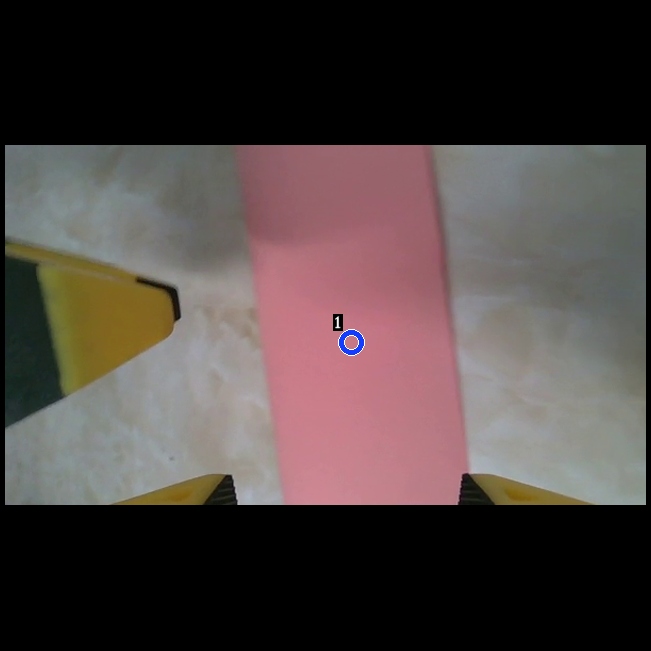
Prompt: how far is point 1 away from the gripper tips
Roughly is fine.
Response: 9 cm

